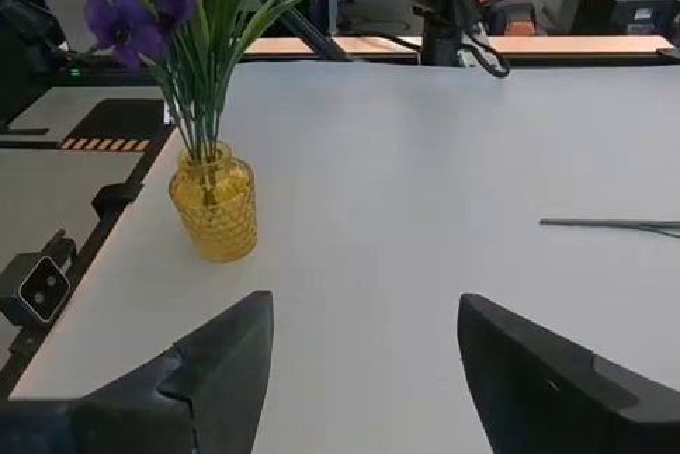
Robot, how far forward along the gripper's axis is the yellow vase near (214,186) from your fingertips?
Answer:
276 mm
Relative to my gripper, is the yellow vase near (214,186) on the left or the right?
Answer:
Left
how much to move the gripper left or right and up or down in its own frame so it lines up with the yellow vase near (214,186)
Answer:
106 mm left, 44 mm down
